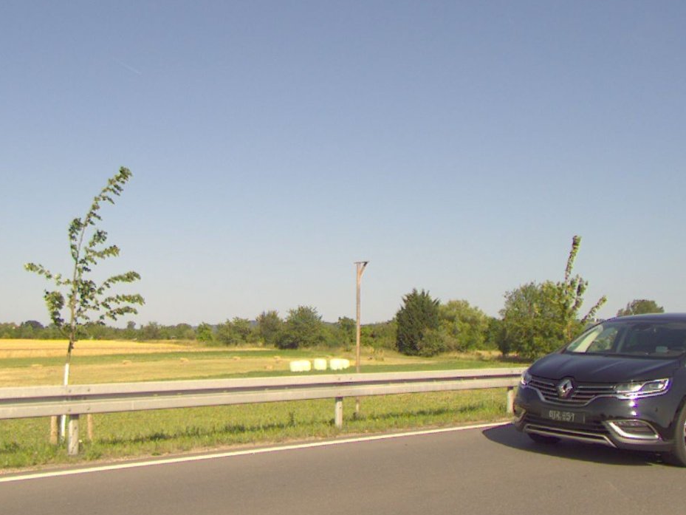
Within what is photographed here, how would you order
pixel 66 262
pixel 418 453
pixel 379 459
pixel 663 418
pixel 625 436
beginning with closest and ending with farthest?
pixel 379 459, pixel 418 453, pixel 663 418, pixel 625 436, pixel 66 262

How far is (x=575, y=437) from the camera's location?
31.8ft

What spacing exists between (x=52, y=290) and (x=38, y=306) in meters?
1.55

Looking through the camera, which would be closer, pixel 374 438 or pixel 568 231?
pixel 374 438

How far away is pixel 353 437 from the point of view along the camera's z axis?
898cm

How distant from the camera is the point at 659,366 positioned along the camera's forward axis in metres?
9.03

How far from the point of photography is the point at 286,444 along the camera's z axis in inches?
327

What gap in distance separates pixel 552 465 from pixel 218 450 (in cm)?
349

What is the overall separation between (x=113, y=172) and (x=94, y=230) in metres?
1.06

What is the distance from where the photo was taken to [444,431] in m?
9.90

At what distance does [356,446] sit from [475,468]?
4.70 feet

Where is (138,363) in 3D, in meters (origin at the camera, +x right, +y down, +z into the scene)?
(-19.45, 9.51, 66.55)

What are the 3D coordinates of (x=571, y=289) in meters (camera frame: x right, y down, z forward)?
(6.22, 0.91, 21.76)

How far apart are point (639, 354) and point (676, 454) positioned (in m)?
1.15

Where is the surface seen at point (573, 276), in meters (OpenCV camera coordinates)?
(6.17, 0.55, 21.53)

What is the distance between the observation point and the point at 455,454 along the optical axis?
8.30 m

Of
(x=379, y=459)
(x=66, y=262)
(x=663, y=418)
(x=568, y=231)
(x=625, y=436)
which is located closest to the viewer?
(x=379, y=459)

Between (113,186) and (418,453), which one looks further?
(113,186)

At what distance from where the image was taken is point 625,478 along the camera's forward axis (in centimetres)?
739

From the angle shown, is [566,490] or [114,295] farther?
[114,295]

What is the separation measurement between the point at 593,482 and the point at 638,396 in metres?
2.09

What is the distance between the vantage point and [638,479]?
7442 millimetres

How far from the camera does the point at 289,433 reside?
9.07 metres
